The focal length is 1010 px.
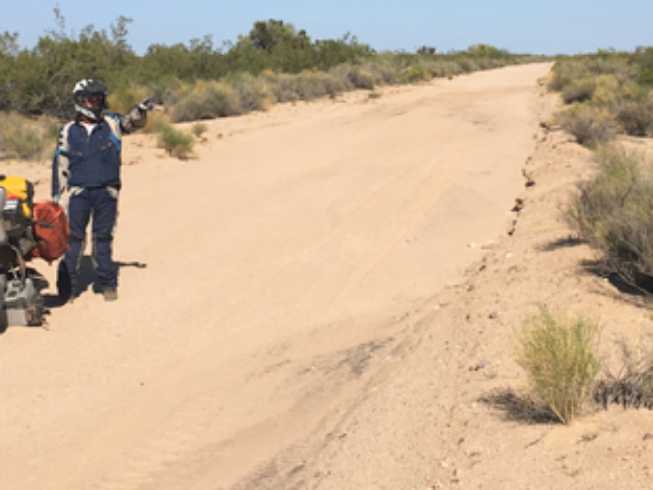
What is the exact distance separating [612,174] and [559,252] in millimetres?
1810

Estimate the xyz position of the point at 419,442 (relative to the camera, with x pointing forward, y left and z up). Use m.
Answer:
(6.09, -0.56, -1.19)

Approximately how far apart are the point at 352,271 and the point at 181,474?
531 cm

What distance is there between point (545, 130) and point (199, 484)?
2144cm

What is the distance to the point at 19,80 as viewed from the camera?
84.5 feet

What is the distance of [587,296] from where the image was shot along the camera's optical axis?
332 inches

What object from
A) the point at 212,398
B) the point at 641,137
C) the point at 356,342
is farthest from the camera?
the point at 641,137

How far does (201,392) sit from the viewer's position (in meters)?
7.48

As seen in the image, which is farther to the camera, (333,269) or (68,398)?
(333,269)

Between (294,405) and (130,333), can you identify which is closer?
(294,405)

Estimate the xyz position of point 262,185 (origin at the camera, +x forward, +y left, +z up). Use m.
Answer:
(16.46, 1.04, 0.97)

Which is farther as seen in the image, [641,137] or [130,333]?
[641,137]

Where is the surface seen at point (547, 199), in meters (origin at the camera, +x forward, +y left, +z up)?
(14.63, -3.17, 0.64)

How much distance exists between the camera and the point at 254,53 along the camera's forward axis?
42.9 meters

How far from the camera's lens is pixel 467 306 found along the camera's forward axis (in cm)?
913

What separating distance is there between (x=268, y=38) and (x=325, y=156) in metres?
35.2

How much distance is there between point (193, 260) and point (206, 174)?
6.37 meters

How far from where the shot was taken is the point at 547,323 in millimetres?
5803

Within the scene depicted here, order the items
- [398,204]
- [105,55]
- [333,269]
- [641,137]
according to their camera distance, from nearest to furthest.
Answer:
[333,269]
[398,204]
[641,137]
[105,55]

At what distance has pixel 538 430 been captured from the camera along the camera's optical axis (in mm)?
5694

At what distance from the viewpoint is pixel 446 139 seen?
2320cm

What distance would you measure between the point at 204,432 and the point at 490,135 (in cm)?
1875

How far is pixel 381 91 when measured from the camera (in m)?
42.8
